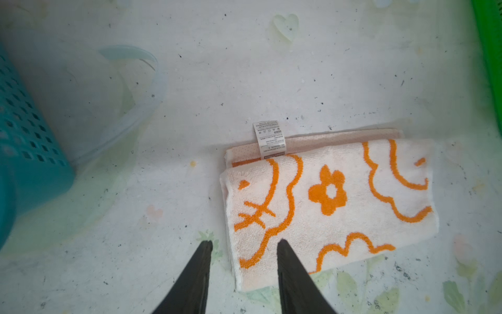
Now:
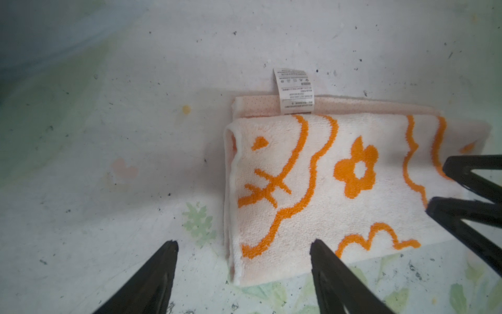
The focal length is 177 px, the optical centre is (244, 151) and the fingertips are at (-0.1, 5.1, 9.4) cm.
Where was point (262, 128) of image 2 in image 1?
[244, 174]
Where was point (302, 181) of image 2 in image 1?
[283, 206]
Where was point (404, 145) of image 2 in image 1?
[365, 166]
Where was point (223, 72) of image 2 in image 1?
[216, 133]
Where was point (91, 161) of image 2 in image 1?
[132, 209]
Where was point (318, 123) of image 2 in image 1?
[286, 162]
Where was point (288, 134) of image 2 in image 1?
[263, 174]
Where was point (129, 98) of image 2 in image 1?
[154, 162]
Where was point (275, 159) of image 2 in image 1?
[258, 192]
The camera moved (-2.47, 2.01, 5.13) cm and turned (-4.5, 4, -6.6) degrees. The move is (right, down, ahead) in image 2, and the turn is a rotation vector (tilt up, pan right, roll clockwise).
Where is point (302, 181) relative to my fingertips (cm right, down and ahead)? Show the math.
In image 1: (283, 206)
Lens distortion: small
Without the rotation = (283, 206) rotated by (4.5, -4, 6.6) degrees = (264, 194)
Disparity in x = 264 − 302 = -38 px
Pixels from centre = 264 − 244 = 20 px
Depth = (focal length × move right − pixels from centre × move ahead) / disparity = (177 × (-2.47) − 20 × 5.13) / (-38) = (-437.19 − 102.6) / (-38) = -539.79 / (-38) = 14.2 cm
Right of the camera = (x − centre x) × depth / focal length = (302 − 244) × 14.2 / 177 = 4.7 cm
Down from the camera = (y − centre y) × depth / focal length = (181 − 151) × 14.2 / 177 = 2.4 cm
Offset = (right, down, depth) − fingertips = (4.7, 2.4, 14.2) − (-0.1, 5.1, 9.4) = (4.8, -2.7, 4.8) cm
Would closing now pinch that exact spot? no
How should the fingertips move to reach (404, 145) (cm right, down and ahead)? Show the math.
In image 1: (365, 166)
Lens distortion: small
Without the rotation = (365, 166) rotated by (4.5, -4, 6.6) degrees = (345, 164)
Disparity in x = 345 − 404 = -59 px
Pixels from centre = 345 − 244 = 101 px
Depth = (focal length × move right − pixels from centre × move ahead) / disparity = (177 × (-2.47) − 101 × 5.13) / (-59) = (-437.19 − 518.13) / (-59) = -955.32 / (-59) = 16.2 cm
Right of the camera = (x − centre x) × depth / focal length = (404 − 244) × 16.2 / 177 = 14.6 cm
Down from the camera = (y − centre y) × depth / focal length = (145 − 151) × 16.2 / 177 = -0.5 cm
Offset = (right, down, depth) − fingertips = (14.6, -0.5, 16.2) − (-0.1, 5.1, 9.4) = (14.7, -5.6, 6.8) cm
Would closing now pinch that exact spot? no
